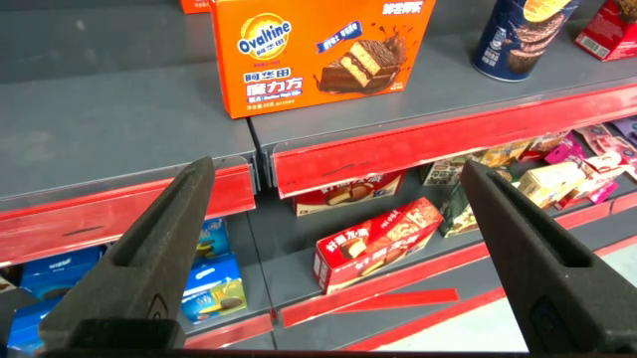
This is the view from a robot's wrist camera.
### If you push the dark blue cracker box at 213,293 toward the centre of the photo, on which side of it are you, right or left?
left

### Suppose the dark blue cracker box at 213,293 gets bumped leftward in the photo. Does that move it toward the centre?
no

